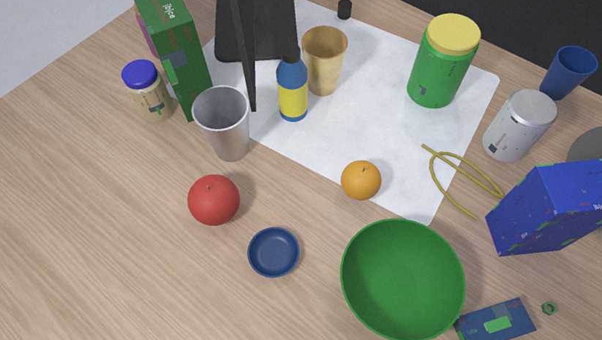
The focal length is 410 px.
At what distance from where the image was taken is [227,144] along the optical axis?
64.1cm

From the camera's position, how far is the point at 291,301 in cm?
58.7

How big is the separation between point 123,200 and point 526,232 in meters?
0.603

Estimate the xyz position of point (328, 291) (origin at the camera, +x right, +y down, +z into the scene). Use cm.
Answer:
(4.1, 17.8, 59.3)

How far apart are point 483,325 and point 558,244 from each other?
0.166 m

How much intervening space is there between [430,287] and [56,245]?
1.875ft

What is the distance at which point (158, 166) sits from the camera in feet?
2.294

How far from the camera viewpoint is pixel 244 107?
64.7cm

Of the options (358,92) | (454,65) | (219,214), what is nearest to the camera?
(219,214)

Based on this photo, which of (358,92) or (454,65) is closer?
(454,65)

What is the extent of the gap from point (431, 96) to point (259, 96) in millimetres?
312

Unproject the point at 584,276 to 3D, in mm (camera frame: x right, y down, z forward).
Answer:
(417, 156, 600)

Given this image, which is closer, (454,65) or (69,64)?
(454,65)

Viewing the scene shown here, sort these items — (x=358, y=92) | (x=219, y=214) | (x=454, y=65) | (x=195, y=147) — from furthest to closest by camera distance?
(x=358, y=92), (x=195, y=147), (x=454, y=65), (x=219, y=214)

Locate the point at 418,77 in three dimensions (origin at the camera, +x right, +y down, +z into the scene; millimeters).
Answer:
(203, -160, 705)

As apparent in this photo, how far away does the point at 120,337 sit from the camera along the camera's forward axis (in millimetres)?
566

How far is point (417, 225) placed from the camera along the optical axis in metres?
0.579

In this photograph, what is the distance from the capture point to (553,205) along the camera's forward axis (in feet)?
1.561

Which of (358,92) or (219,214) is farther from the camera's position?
(358,92)

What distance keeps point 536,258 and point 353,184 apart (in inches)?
11.63

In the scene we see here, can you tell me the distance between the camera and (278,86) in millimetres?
678

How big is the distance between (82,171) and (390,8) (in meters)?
0.695

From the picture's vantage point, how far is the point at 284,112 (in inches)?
28.42
